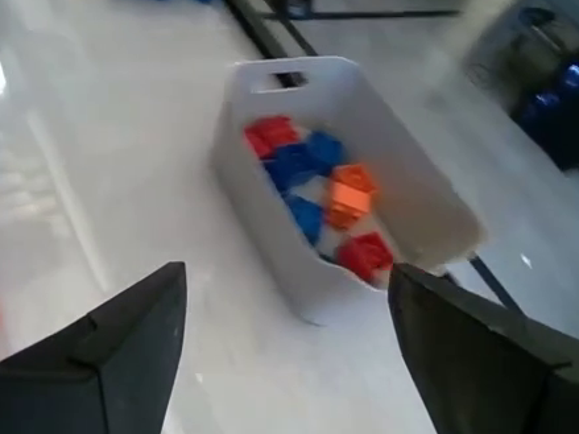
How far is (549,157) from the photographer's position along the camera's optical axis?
248.6 centimetres

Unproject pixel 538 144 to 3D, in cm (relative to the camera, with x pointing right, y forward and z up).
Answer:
(137.4, 251.6, 40.3)

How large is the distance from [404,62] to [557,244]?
1.173 metres

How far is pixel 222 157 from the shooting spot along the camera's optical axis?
0.337 metres

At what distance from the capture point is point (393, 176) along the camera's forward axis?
375mm

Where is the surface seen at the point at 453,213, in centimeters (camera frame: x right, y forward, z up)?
(12.4, 34.2, 0.3)

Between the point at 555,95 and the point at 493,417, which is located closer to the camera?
the point at 493,417

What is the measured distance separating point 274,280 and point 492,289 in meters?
1.604

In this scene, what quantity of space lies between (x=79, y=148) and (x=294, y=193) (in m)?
0.177

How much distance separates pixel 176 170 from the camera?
33.9 centimetres

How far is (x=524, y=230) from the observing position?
1.999 meters

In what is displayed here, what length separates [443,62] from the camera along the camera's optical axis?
8.461 ft

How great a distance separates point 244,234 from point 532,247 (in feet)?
6.365

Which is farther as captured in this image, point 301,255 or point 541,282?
point 541,282

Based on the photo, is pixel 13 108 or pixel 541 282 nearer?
pixel 13 108

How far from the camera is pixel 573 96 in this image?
2.350 metres

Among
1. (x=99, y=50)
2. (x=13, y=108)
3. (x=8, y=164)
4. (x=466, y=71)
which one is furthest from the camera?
(x=466, y=71)

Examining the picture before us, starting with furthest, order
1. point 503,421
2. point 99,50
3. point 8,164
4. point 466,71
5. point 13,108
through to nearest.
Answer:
point 466,71, point 99,50, point 13,108, point 8,164, point 503,421

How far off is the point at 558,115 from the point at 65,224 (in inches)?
106.68

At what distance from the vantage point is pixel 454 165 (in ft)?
6.674

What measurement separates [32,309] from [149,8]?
1.115 ft

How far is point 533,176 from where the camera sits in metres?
2.286

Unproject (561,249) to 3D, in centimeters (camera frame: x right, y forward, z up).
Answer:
(119.8, 202.6, -14.6)
